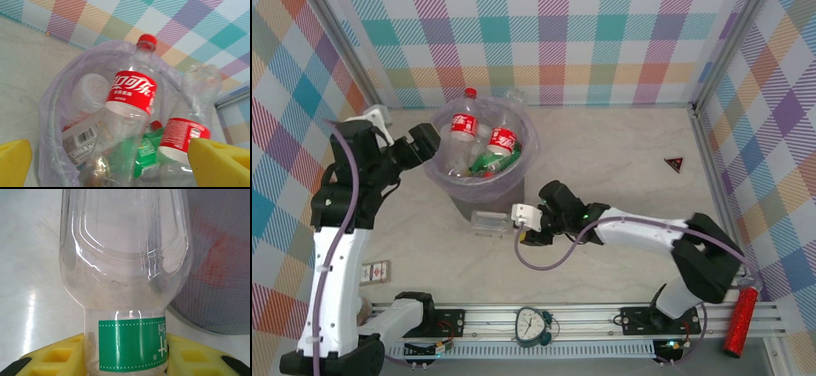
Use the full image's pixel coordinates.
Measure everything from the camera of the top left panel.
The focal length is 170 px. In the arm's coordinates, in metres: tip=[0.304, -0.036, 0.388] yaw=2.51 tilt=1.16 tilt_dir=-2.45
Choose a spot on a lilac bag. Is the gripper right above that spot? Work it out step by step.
Lilac bag: at (49, 108)
Spot straight below the gripper: (62, 172)
Gap right in the picture ≈ -0.023 m
Gap up in the picture ≈ 0.057 m
Picture right, in the arm's axes = (cos(yaw), sin(yaw)) = (cos(2.51), sin(2.51)) = (-0.807, 0.590)
Picture up, in the arm's axes = (-sin(yaw), cos(yaw)) = (-0.590, -0.807)
Move = gap right · picture right + gap up · picture up = -0.023 · (-0.807, 0.590) + 0.057 · (-0.590, -0.807) = (-0.015, -0.060) m
Target = tip + move = (0.304, -0.036) + (-0.015, -0.060) = (0.289, -0.096) m
Length of the move = √((-0.015)² + (-0.060)²) = 0.062 m
Lined up (within 0.02 m)? 0.062 ≥ 0.02, so no
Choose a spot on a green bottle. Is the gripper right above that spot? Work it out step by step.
Green bottle: at (145, 152)
Spot straight below the gripper: (62, 172)
Gap right in the picture ≈ 0.134 m
Gap up in the picture ≈ 0.042 m
Picture right, in the arm's axes = (cos(yaw), sin(yaw)) = (cos(2.51), sin(2.51)) = (-0.807, 0.590)
Picture up, in the arm's axes = (-sin(yaw), cos(yaw)) = (-0.590, -0.807)
Move = gap right · picture right + gap up · picture up = 0.134 · (-0.807, 0.590) + 0.042 · (-0.590, -0.807) = (-0.133, 0.045) m
Target = tip + move = (0.304, -0.036) + (-0.133, 0.045) = (0.171, 0.009) m
Length of the move = √((-0.133)² + 0.045²) = 0.140 m
Lined up (within 0.02 m)? 0.140 ≥ 0.02, so no
